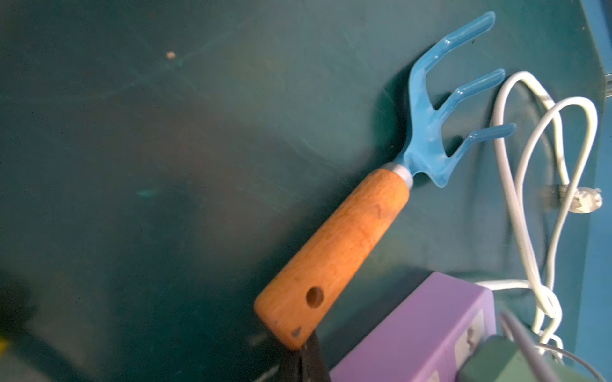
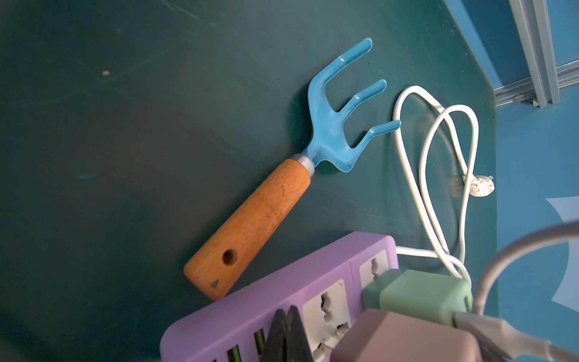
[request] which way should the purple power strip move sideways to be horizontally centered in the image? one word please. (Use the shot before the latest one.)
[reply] left
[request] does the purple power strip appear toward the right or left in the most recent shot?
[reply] left
